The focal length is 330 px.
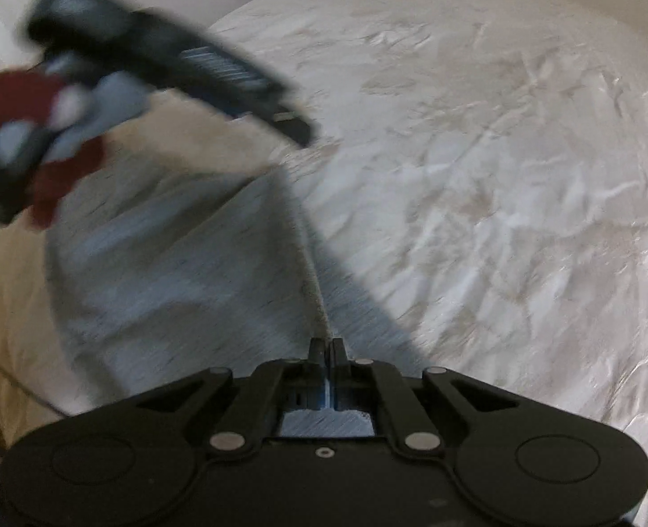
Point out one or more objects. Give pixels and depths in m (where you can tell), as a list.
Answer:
- grey pants (174, 284): 0.244 m
- thin dark cable (4, 369)
- white bedspread (495, 194): 0.211 m

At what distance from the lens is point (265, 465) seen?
0.168 feet

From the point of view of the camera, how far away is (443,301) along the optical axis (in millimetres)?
185

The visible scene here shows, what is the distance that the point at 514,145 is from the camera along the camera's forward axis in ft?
0.754

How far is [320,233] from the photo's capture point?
23.5 centimetres

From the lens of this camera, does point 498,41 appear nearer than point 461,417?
No

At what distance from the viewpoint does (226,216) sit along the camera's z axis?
264mm

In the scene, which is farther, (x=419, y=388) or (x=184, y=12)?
(x=184, y=12)

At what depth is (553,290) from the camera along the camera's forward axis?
16.4cm

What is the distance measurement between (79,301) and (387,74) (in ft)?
1.351

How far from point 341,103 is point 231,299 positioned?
0.759ft

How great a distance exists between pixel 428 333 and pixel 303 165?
181 millimetres

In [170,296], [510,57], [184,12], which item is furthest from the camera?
[184,12]

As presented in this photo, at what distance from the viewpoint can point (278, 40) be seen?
47.9 centimetres

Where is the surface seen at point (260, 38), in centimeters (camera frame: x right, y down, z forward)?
(-11.7, -42.1, 51.0)

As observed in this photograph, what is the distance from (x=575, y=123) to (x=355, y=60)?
27.7 cm

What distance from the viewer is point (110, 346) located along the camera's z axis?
0.771 feet

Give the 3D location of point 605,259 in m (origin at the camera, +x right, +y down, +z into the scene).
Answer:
(0.185, -0.005, 0.160)
